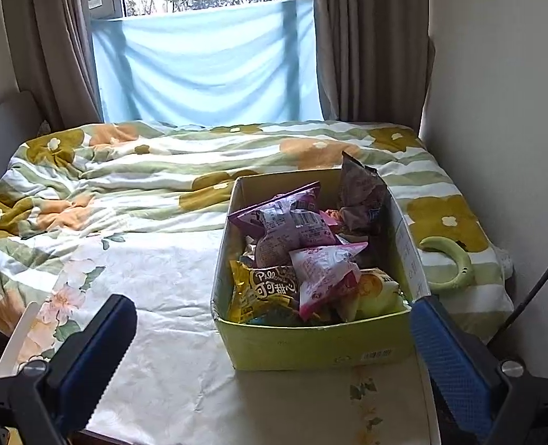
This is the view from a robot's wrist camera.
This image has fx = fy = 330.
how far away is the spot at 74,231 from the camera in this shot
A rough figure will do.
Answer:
Somewhere near 95 cm.
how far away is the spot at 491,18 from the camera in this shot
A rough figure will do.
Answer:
Somewhere near 72 cm.
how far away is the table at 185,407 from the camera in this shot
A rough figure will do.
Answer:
Somewhere near 36 cm.
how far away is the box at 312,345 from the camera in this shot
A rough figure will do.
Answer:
Somewhere near 34 cm.
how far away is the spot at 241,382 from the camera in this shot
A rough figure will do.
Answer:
Somewhere near 39 cm.
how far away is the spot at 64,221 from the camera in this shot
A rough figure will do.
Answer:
Somewhere near 97 cm.
